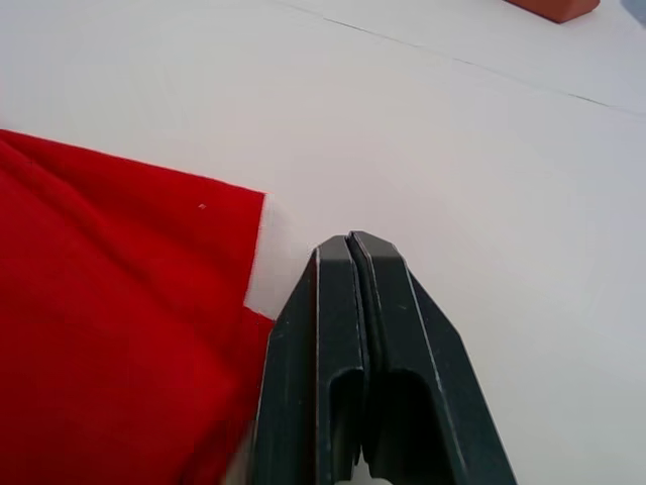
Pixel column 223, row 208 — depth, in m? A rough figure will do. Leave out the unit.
0.10
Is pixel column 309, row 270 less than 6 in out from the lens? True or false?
True.
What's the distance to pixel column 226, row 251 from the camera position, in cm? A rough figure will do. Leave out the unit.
10
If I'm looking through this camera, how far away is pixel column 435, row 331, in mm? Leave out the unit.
62
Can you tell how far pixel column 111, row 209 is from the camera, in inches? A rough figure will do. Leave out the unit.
4
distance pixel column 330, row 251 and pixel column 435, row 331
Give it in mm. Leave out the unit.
26
